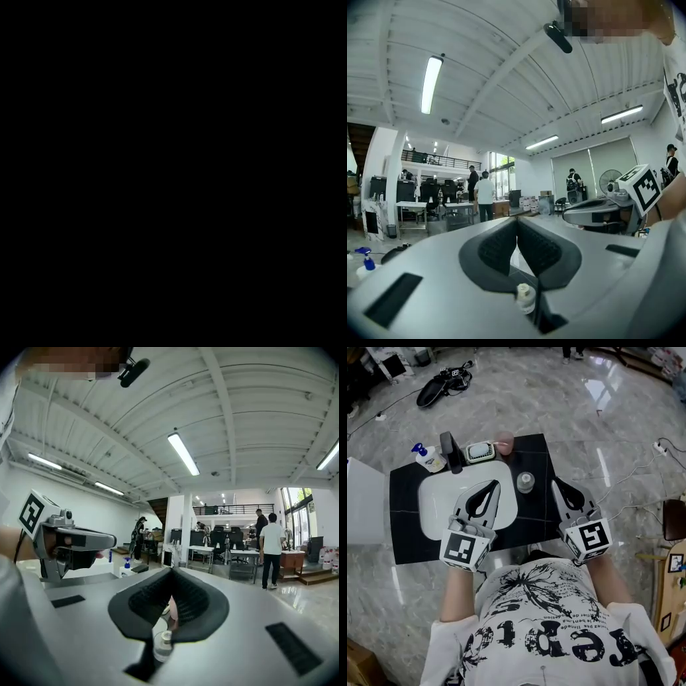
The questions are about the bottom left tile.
Prompt: Checking: how far is pixel (132, 460) from my camera right now?
A: 2.57 metres
B: 1.32 metres
C: 4.99 metres
D: 0.68 metres
Response: A

Prompt: How far away from the viewer does pixel (256, 547) sit?
A: 2.53 metres
B: 13.73 metres
C: 4.45 metres
D: 7.82 metres
Response: A

Prompt: Depth of pixel (145, 547) from the viewer?
A: 1.45 metres
B: 2.52 metres
C: 4.37 metres
Response: C

Prompt: Distance of pixel (178, 551) from camera < 2 metres?
A: Yes
B: No
Response: B

Prompt: Distance of pixel (145, 547) relative to pixel (256, 547)?
A: 4.31 metres
B: 11.69 metres
C: 7.10 metres
Response: A

Prompt: what is distance of pixel (207, 546) to the camera
A: 6.24 metres
B: 3.22 metres
Response: B

Prompt: Looking at this photo, what's the depth of pixel (198, 549)?
A: 5.55 metres
B: 2.87 metres
Response: B

